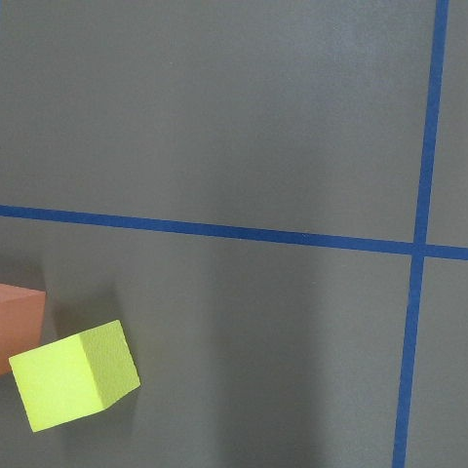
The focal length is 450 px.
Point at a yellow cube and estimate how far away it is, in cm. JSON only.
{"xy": [72, 377], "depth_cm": 33.4}
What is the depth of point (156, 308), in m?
0.392
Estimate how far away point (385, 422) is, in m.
0.371
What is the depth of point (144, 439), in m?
0.393
